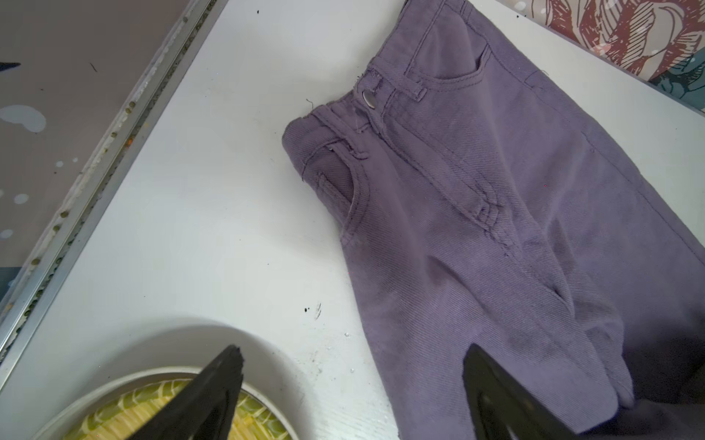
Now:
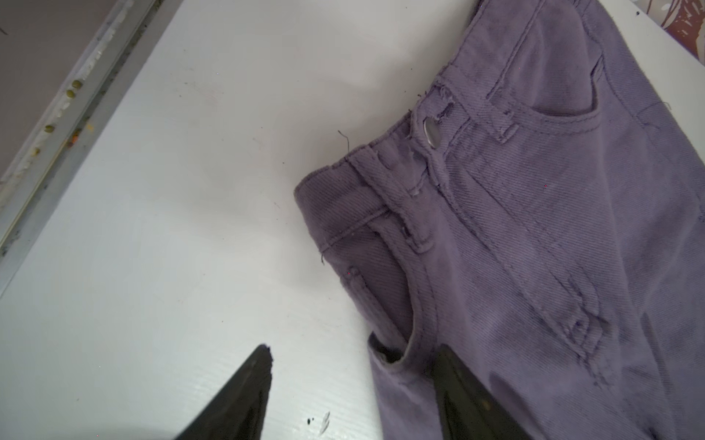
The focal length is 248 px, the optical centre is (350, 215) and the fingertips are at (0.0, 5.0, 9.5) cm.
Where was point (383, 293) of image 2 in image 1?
[337, 181]
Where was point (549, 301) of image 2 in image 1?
[462, 198]
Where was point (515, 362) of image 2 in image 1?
[445, 244]
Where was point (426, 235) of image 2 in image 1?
[363, 149]
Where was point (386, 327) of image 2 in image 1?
[340, 200]
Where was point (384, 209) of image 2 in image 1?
[337, 138]
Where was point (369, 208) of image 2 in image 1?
[327, 137]
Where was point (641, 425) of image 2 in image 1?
[543, 282]
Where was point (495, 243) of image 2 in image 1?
[420, 164]
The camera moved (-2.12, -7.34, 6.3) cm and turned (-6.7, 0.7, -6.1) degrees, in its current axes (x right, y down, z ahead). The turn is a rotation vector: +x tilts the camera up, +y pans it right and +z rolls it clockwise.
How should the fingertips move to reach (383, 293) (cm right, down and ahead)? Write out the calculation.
Match in image 1: (337, 181)
Lens distortion: small
With the camera's turn undone = (337, 181) rotated by (6.7, -0.7, 6.1) degrees = (339, 149)
Disparity in y = 149 − 293 = -144 px
Pixels from centre = 149 − 215 = -66 px
Depth = (focal length × move down − pixels from centre × move ahead) ÷ disparity = (248 × (-7.34) − (-66) × 6.3) ÷ (-144) = (-1820.32 − (-415.8)) ÷ (-144) = -1404.52 ÷ (-144) = 9.8 cm
Right of the camera ≈ 1.3 cm
Down from the camera ≈ 2.9 cm
From the fingertips = (right, down, depth) − fingertips = (1.3, 2.9, 9.8) − (0.0, 5.0, 9.5) = (1.3, -2.1, 0.3) cm
Would closing now pinch that exact spot? no
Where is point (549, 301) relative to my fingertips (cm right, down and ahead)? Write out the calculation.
Match in image 1: (462, 198)
Lens distortion: small
With the camera's turn undone = (462, 198) rotated by (6.7, -0.7, 6.1) degrees = (462, 181)
Disparity in y = 181 − 301 = -120 px
Pixels from centre = 181 − 215 = -34 px
Depth = (focal length × move down − pixels from centre × move ahead) ÷ disparity = (248 × (-7.34) − (-34) × 6.3) ÷ (-120) = (-1820.32 − (-214.2)) ÷ (-120) = -1606.12 ÷ (-120) = 13.4 cm
Right of the camera ≈ 10.8 cm
Down from the camera ≈ 4.4 cm
From the fingertips = (right, down, depth) − fingertips = (10.8, 4.4, 13.4) − (0.0, 5.0, 9.5) = (10.8, -0.6, 3.9) cm
Would closing now pinch that exact spot? no
